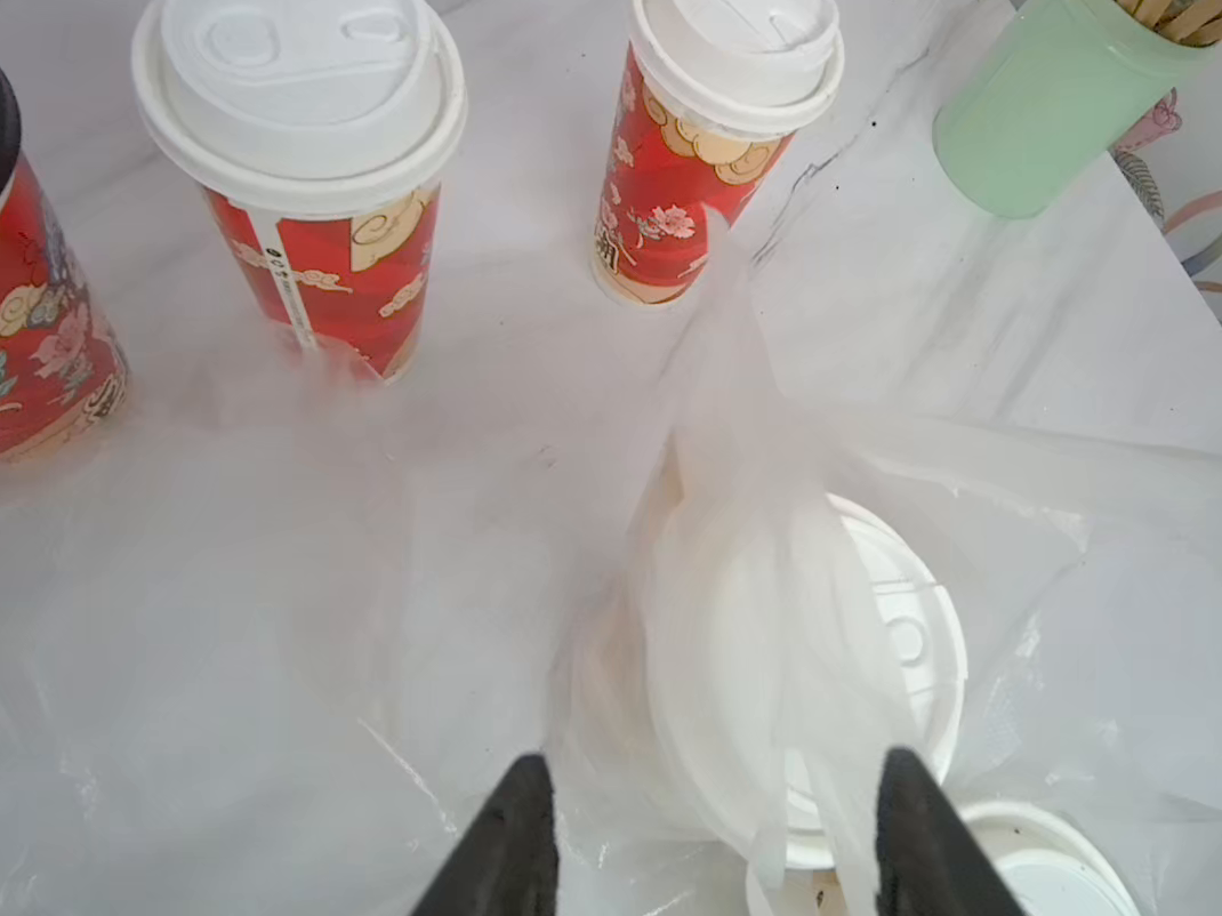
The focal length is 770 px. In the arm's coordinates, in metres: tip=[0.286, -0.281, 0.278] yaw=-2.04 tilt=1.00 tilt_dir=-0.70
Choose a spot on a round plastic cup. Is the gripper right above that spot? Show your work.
Round plastic cup: at (734, 62)
Where the gripper would land: (506, 801)
Offset right in the picture ≈ 0.034 m
Offset up in the picture ≈ 0.218 m
Picture right, in the arm's axes = (cos(yaw), sin(yaw)) = (cos(-2.04), sin(-2.04)) = (-0.452, -0.892)
Picture up, in the arm's axes = (-sin(yaw), cos(yaw)) = (0.892, -0.452)
Move = offset right × picture right + offset up × picture up = 0.034 × (-0.452, -0.892) + 0.218 × (0.892, -0.452) = (0.179, -0.129) m
Target = tip + move = (0.286, -0.281) + (0.179, -0.129) = (0.465, -0.410) m
Length of the move = √(0.179² + (-0.129)²) = 0.221 m
Lined up (within 0.02 m)? 0.221 ≥ 0.02, so no
